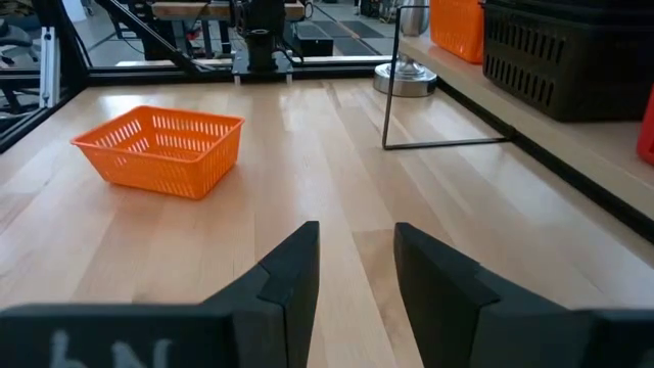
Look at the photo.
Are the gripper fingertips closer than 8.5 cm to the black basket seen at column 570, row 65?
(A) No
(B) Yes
A
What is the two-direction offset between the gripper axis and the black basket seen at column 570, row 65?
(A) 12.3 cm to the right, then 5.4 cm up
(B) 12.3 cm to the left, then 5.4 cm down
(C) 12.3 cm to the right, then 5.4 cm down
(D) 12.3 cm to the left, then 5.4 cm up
A
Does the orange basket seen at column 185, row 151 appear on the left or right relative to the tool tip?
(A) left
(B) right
A
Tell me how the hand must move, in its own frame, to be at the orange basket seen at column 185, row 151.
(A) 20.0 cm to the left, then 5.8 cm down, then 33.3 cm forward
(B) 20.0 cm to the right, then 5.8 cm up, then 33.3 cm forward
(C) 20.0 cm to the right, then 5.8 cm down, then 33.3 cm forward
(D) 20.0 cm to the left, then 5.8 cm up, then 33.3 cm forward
A
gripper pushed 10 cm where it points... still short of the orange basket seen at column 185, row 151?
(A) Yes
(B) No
A
